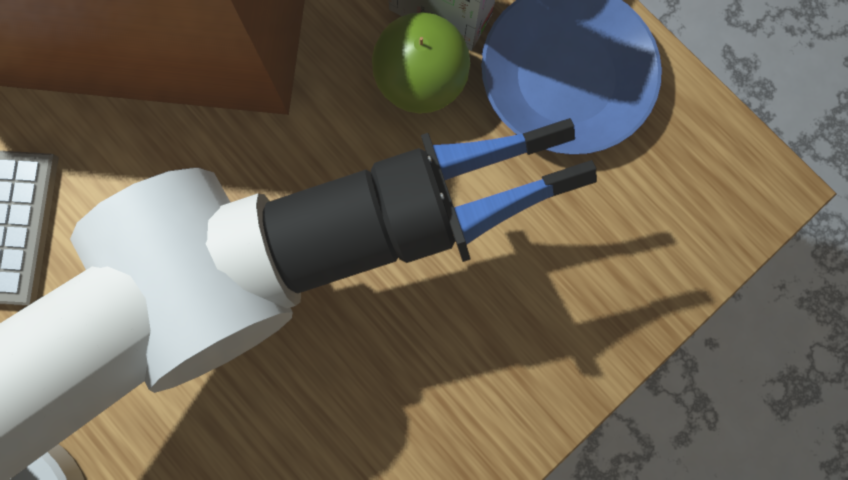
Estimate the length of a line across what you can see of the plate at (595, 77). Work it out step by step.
Actual size ≈ 15.4 cm
Opposite edges: (482, 77), (660, 77)
Size in the image = 660 - 482 = 178 px
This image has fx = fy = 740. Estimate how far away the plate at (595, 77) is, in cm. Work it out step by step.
Depth = focal length · actual size / size in the image = 740 · 15.4 / 178 = 64.0 cm
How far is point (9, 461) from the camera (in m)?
0.425
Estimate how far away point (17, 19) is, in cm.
51.1
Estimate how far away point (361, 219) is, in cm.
47.8
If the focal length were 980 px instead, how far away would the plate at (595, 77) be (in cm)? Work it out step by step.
Depth = focal length · actual size / size in the image = 980 · 15.4 / 178 = 84.8 cm
